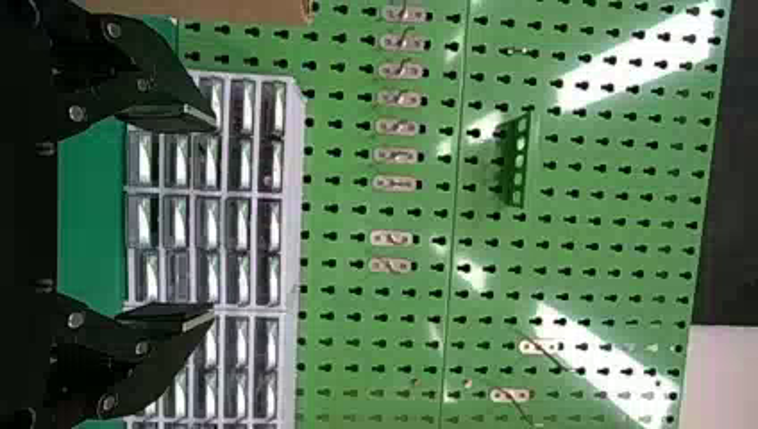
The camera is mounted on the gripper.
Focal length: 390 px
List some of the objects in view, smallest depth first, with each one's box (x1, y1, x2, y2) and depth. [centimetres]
- metal hook plate: [374, 148, 420, 164], 82.9 cm
- metal hook plate: [370, 231, 413, 247], 83.9 cm
- metal hook plate: [370, 257, 413, 273], 84.4 cm
- green tool holder: [179, 0, 729, 429], 85.4 cm
- green pegboard: [442, 0, 728, 429], 85.5 cm

